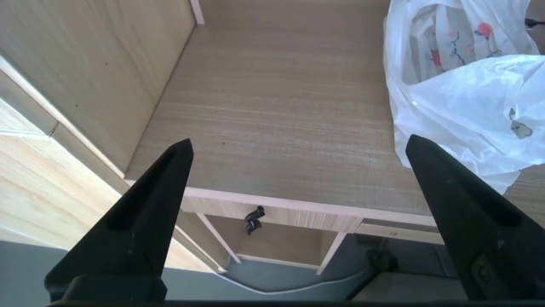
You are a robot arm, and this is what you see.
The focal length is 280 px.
What's the camera-distance offset of the spot at pixel 220,14 beyond the spot at pixel 269,172?
Relative to the spot at pixel 269,172, the spot at pixel 220,14 is further back by 172 mm.
I'd like to know the distance between the spot at pixel 189,209 and the spot at pixel 220,14.
A string stretched from the spot at pixel 189,209 to the spot at pixel 220,14 would measure 355 mm.
depth of the spot at pixel 374,201 relative to the spot at pixel 439,209, how much more
The distance from the camera to the spot at pixel 374,201 exceeds that to the spot at pixel 439,209 by 212 mm.
How much distance separates the camera from the spot at pixel 197,37?
From where the picture was taken, the spot at pixel 197,37 is about 474 mm away.
Estimate how far from the lens the spot at pixel 189,209 is.
The spot at pixel 189,209 sits 449 mm from the camera.
does the camera sit more than 600 mm from the spot at pixel 412,73
No
